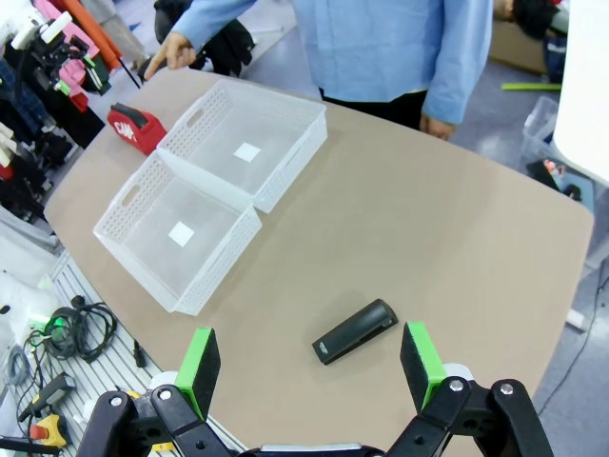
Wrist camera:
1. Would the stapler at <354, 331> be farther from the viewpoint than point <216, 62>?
no
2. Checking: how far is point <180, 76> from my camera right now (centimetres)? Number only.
90.0
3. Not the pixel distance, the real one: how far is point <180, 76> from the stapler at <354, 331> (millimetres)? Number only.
871
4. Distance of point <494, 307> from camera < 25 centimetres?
no
